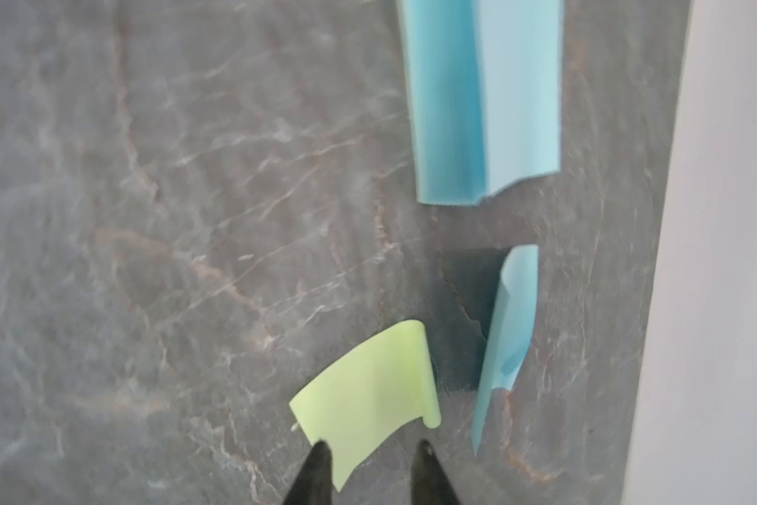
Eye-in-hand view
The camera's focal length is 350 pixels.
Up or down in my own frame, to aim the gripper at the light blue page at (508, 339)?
down
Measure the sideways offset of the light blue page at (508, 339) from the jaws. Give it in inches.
2.9 right
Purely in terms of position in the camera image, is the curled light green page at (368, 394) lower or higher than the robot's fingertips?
higher
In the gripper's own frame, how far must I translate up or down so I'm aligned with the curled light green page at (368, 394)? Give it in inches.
1.3 down
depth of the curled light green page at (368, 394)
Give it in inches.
6.3
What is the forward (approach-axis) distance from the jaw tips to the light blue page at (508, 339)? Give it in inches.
3.6
